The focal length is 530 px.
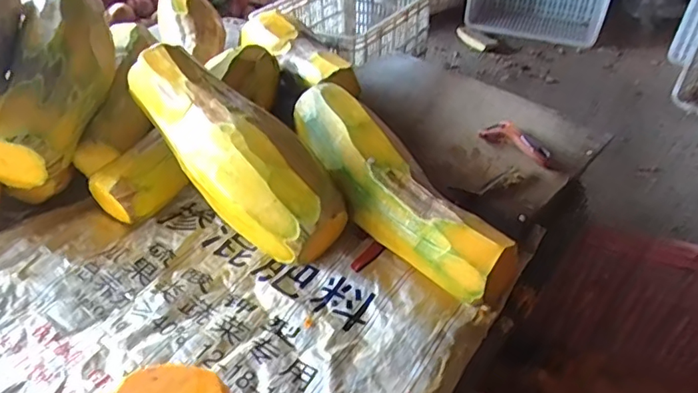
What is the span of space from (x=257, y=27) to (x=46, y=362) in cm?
71.1

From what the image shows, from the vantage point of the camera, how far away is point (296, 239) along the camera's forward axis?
0.587 meters

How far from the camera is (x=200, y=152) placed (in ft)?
1.977

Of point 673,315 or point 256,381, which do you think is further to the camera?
point 673,315

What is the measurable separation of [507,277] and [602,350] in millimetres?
391

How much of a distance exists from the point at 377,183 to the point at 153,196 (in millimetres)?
283

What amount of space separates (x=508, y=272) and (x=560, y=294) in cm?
31.9

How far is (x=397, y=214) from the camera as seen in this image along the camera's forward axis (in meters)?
0.615

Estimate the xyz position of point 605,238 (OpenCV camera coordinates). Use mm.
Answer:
(392, 65, 816)

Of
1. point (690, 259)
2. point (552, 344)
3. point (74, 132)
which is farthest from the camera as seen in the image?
point (552, 344)

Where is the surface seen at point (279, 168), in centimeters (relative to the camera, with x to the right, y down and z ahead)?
(-7.7, -3.0, 58.8)

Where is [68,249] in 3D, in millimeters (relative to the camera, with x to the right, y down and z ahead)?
(-336, 63, 641)

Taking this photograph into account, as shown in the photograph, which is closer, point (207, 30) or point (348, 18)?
point (207, 30)

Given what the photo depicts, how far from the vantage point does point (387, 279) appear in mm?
630

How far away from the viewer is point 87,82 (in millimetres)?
721

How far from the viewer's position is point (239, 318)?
0.582m

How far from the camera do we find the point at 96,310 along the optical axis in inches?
23.18

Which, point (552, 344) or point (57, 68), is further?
point (552, 344)

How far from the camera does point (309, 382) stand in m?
0.524

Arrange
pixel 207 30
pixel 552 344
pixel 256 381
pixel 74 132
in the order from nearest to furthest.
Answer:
pixel 256 381 → pixel 74 132 → pixel 552 344 → pixel 207 30

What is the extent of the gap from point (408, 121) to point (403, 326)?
1.543 feet

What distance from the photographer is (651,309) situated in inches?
33.11

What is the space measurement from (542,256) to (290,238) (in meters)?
0.464
